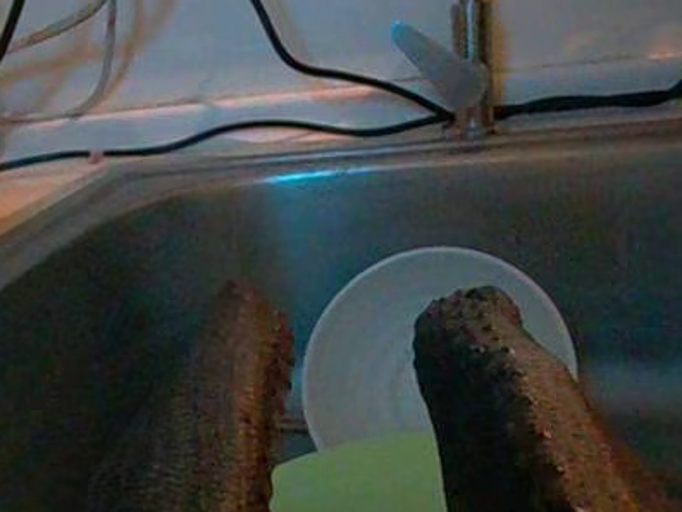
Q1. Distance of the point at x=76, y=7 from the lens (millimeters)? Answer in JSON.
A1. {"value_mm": 537}

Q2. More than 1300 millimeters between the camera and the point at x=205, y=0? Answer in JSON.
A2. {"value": false}

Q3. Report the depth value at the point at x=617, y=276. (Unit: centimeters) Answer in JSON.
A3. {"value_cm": 47.0}

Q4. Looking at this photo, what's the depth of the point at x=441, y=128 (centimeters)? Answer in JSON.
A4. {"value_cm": 51.9}

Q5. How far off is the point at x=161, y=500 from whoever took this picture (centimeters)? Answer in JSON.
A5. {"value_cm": 6.0}

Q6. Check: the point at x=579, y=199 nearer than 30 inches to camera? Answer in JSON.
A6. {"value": true}

